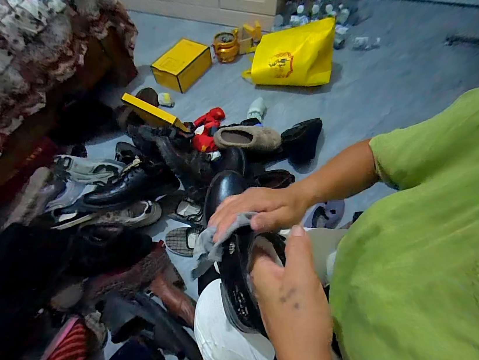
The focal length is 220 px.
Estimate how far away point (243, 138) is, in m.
0.823
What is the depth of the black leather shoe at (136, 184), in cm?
69.6
